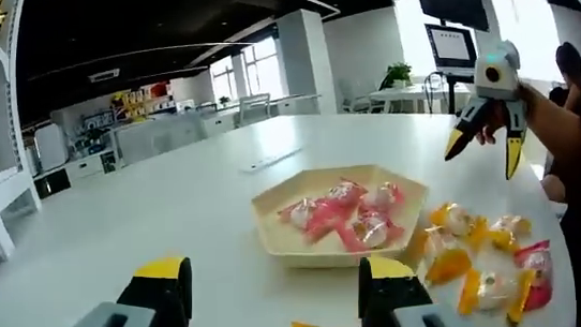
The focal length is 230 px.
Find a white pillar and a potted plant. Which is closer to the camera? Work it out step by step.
White pillar: at (304, 57), depth ≈ 386.9 cm
Potted plant: at (398, 76), depth ≈ 249.0 cm
Depths: 249.0 < 386.9
Answer: potted plant
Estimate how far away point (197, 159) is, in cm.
70.2
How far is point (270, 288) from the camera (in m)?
0.171
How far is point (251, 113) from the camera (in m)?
2.673
